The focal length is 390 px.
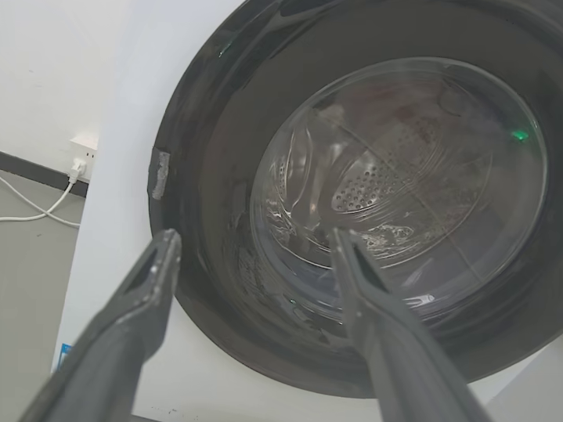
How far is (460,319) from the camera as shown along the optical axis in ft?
1.549

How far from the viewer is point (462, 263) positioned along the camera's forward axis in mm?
476

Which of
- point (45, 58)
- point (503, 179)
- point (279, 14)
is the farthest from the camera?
point (45, 58)

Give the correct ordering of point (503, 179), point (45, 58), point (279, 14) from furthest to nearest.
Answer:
point (45, 58), point (503, 179), point (279, 14)

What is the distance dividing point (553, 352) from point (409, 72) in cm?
140.8

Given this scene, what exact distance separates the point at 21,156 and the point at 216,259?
89.3 cm

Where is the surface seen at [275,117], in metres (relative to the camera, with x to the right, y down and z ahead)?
(-0.006, -0.088, 0.364)

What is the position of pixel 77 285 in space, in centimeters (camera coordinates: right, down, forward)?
(-24.8, 9.1, 45.4)

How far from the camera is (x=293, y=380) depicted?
0.488 meters

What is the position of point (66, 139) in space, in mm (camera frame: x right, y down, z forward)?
(-566, -189, 983)

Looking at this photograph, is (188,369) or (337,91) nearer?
(337,91)

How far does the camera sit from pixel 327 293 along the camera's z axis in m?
0.484

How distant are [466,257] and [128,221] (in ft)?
1.310

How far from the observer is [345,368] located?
48.6cm

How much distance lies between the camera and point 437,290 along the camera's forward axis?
48.7 centimetres

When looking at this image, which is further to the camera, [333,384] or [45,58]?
[45,58]

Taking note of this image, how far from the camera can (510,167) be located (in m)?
0.412

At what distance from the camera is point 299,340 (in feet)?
1.547

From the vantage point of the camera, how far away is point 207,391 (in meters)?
0.551

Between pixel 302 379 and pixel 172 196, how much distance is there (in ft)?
0.957

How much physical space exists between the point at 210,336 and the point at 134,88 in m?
0.283

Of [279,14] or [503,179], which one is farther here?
[503,179]

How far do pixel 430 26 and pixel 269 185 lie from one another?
0.696 ft
